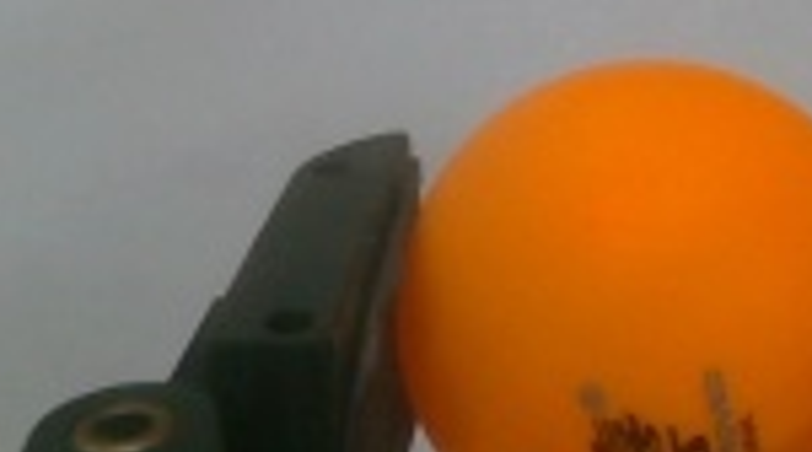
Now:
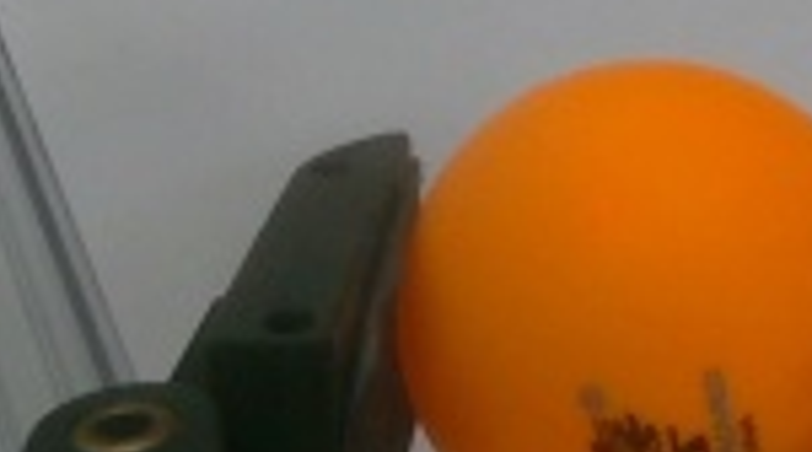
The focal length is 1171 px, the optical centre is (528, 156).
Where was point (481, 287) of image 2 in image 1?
moved
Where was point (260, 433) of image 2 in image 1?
on the gripper
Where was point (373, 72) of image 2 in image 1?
out of view
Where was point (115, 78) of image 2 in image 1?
out of view
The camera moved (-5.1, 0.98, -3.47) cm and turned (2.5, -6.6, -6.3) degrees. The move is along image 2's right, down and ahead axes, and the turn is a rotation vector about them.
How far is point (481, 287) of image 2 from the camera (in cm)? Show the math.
In image 1: it moved, so can't triangulate
Depth by eye ≈ 8.2 cm
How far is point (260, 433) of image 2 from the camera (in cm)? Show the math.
In image 1: it moves with the camera, so can't triangulate
Depth by eye ≈ 7.3 cm
